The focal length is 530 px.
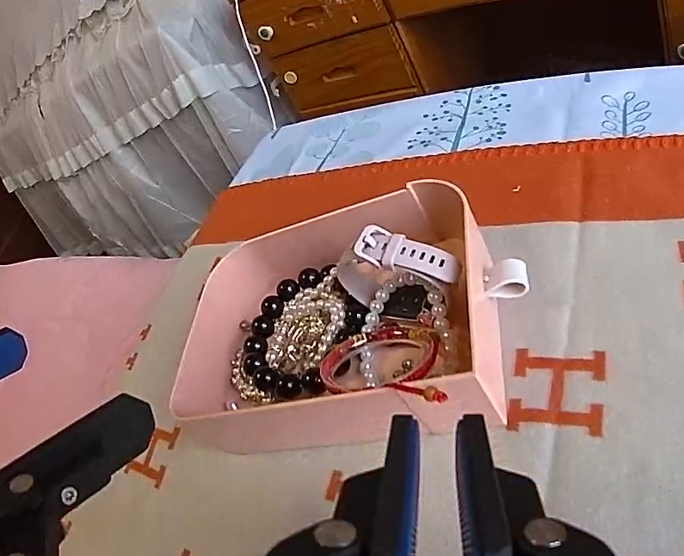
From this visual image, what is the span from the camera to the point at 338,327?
0.292 metres

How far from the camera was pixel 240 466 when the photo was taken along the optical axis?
0.288 meters

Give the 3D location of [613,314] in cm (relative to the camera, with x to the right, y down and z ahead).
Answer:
(13.2, 1.8, 23.2)

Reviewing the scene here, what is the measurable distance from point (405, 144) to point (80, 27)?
4.285ft

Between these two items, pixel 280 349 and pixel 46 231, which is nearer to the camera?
pixel 280 349

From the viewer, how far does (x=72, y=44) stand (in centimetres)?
128.4

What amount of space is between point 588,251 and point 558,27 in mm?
1016

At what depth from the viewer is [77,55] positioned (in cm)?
127.9

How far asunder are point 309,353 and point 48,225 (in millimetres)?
2249

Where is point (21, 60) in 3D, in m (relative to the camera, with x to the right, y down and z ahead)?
(-1.170, -0.756, 1.505)

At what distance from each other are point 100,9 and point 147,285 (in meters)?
0.910

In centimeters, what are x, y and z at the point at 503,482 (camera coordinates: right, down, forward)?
(2.9, 3.8, 8.9)

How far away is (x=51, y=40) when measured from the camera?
1.350 meters

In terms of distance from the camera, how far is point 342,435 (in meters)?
0.253

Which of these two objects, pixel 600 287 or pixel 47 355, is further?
pixel 47 355

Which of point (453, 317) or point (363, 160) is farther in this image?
point (363, 160)

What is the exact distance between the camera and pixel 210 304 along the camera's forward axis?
0.333m

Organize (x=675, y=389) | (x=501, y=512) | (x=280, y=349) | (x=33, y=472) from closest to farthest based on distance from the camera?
(x=501, y=512) < (x=33, y=472) < (x=675, y=389) < (x=280, y=349)

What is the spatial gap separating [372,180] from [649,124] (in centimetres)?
20.9

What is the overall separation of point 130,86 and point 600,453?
1.345m

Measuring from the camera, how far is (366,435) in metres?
0.251

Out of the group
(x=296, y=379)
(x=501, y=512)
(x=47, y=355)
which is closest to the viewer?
(x=501, y=512)

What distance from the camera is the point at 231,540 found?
25.9 centimetres
